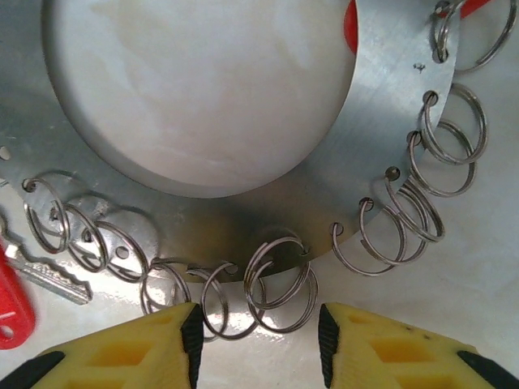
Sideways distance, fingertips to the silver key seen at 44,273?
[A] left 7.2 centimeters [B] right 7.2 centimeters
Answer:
A
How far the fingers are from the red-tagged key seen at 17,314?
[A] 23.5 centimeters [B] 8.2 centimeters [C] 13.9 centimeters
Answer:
B
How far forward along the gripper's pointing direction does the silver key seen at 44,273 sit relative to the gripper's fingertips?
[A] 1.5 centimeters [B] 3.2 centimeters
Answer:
A
